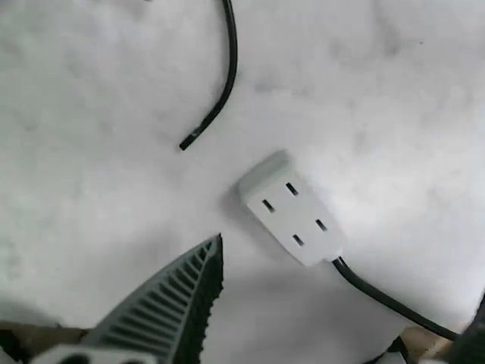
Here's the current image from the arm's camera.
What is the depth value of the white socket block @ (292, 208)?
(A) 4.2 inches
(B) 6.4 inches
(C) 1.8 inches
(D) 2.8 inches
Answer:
B
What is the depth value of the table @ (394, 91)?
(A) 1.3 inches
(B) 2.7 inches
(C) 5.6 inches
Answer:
C
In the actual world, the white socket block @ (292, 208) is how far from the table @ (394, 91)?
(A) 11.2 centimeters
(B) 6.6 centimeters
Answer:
B
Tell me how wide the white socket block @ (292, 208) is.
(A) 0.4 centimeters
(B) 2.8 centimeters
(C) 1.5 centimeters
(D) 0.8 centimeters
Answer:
B
